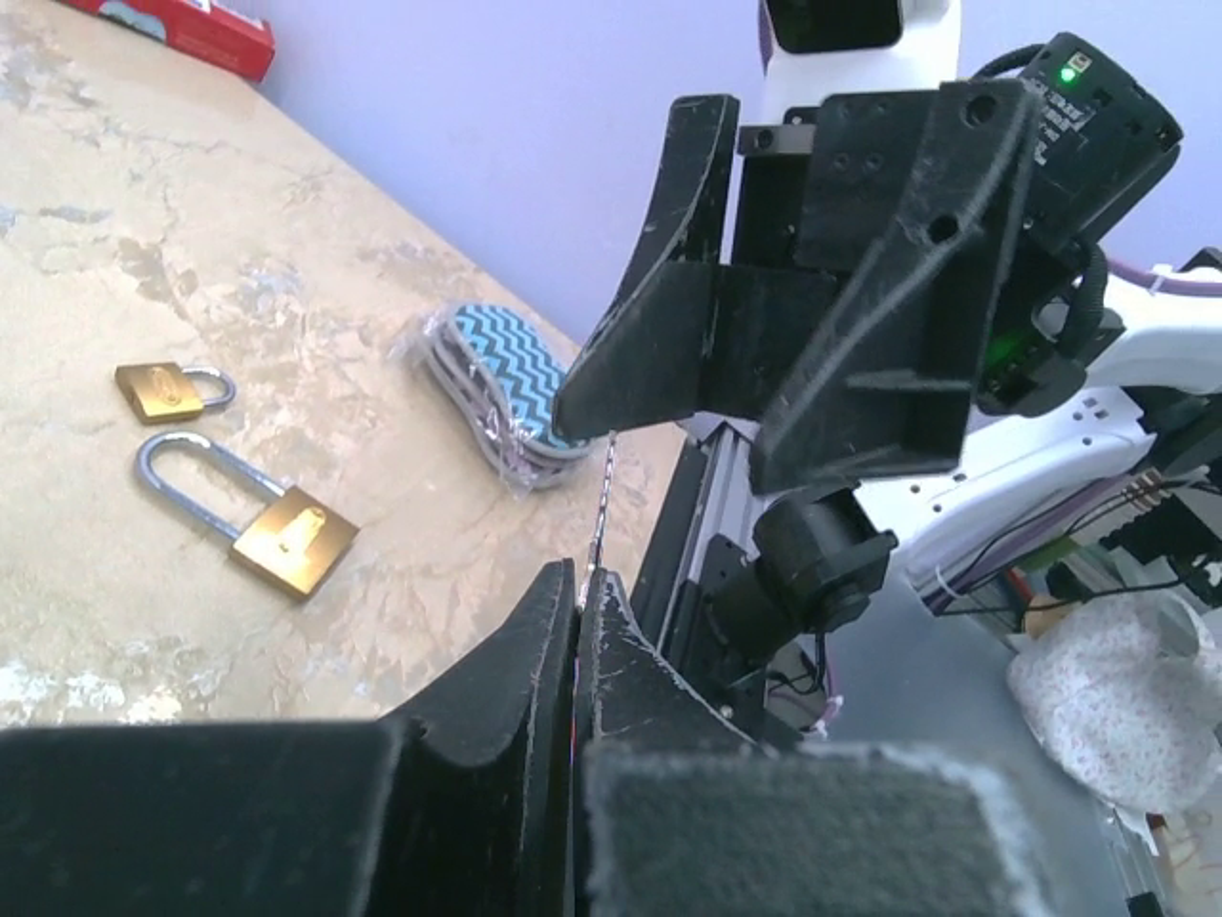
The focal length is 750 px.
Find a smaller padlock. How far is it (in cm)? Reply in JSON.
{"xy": [159, 390], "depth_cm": 40.6}
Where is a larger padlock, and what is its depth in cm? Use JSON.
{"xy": [298, 539], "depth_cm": 39.6}
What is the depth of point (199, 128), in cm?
60.3
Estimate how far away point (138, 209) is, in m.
0.50
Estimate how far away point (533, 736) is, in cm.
7.4
